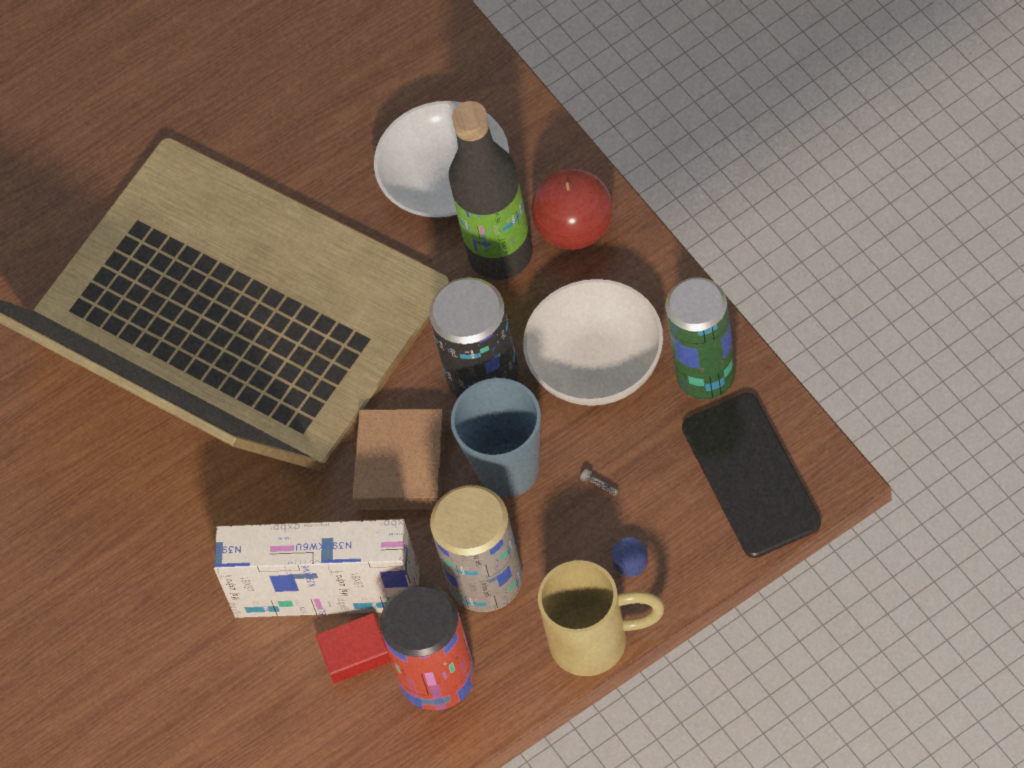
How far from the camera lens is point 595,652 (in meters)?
3.030

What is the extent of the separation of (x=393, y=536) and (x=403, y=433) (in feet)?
0.521

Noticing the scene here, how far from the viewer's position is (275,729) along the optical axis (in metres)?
3.078

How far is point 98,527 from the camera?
125.64 inches

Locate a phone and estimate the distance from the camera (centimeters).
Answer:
(751, 475), 313.3 centimeters

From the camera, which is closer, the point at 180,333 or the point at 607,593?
the point at 607,593

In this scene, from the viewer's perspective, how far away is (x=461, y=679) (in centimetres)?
303.7

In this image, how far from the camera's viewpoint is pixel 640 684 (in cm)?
402.2

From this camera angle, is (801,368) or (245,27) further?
(801,368)

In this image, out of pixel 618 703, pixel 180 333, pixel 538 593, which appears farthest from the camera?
pixel 618 703

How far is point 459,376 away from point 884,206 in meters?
1.241

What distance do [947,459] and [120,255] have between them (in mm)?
1197

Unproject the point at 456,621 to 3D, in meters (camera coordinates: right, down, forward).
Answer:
(-0.046, 0.198, 2.975)

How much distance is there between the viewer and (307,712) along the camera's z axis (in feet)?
10.112

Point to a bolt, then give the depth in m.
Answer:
(601, 484), 3.146 m

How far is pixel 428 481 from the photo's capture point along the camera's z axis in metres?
3.148

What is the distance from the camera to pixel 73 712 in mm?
3107

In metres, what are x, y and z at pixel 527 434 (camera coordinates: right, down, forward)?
(0.014, 0.045, 3.154)

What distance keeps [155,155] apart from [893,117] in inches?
49.97
